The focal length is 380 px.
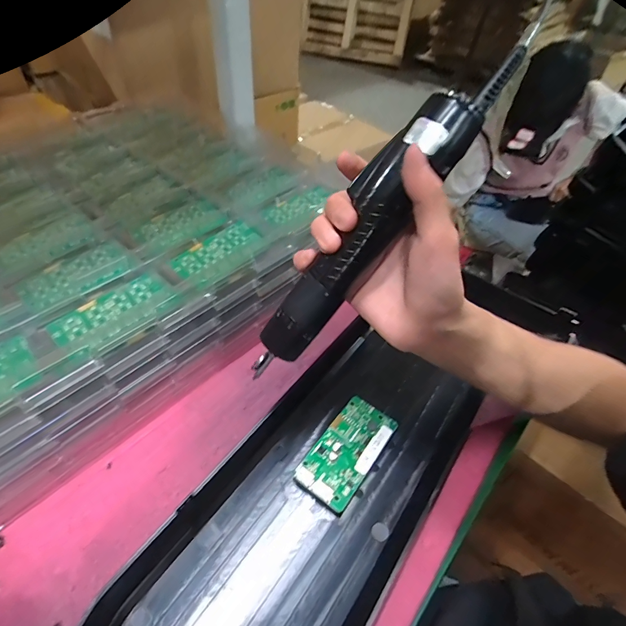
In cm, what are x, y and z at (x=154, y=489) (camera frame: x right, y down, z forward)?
(-12.6, 14.0, 30.5)

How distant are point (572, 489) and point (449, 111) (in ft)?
2.001

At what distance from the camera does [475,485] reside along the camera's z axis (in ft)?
1.068

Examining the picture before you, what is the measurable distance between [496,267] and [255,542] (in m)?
1.433

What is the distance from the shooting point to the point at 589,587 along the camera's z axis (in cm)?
65.3

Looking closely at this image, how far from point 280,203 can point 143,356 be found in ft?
0.784

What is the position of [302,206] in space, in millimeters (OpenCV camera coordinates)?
(-13, -124, 448)

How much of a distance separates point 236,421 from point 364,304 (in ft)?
0.544

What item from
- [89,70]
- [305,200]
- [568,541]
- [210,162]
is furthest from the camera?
[89,70]

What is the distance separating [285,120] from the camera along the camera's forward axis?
4.196 ft

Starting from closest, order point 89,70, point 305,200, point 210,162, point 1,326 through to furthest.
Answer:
1. point 1,326
2. point 305,200
3. point 210,162
4. point 89,70

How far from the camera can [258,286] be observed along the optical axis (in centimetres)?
36.9

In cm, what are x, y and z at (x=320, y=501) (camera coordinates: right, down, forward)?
(0.6, 14.9, 30.2)

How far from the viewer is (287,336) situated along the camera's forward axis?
27.1 cm

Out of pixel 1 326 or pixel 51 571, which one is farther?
pixel 1 326

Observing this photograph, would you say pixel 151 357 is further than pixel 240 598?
Yes

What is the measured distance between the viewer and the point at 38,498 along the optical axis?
293 mm

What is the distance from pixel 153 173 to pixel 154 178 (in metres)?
0.012

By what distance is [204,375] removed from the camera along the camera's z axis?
1.198 feet

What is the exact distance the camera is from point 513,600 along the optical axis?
1.228 ft

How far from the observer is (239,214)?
0.421m

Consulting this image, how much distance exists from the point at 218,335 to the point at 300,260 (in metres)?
0.140

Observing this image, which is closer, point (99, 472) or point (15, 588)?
point (15, 588)
